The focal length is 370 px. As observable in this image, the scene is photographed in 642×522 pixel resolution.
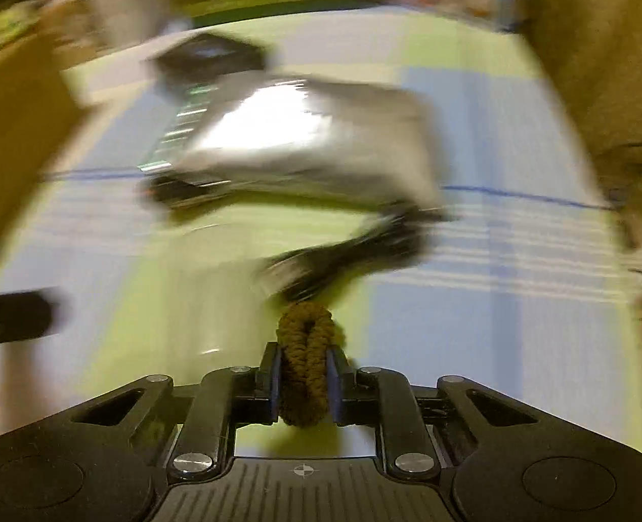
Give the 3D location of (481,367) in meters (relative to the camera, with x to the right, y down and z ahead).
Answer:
(0.080, 0.052, 0.170)

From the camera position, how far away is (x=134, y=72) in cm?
42.8

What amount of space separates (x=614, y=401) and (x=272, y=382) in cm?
18.0

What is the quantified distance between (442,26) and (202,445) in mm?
514

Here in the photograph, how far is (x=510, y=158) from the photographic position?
253 mm

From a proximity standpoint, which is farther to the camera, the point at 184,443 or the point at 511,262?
the point at 511,262

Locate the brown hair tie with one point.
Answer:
[305,358]

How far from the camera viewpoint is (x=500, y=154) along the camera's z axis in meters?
0.26

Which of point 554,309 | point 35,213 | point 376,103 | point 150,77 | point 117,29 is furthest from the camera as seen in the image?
point 117,29

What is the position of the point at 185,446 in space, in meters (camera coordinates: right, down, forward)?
(-0.024, 0.034, 0.060)

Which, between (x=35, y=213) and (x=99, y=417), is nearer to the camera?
(x=99, y=417)

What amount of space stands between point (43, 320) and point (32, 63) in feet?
1.12

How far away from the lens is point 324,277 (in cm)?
20.0

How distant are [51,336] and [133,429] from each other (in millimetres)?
202

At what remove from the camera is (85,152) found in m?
0.33

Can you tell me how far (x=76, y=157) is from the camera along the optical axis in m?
0.32

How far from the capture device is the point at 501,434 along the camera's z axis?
0.06 m

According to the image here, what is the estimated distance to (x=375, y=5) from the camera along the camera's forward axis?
0.47m
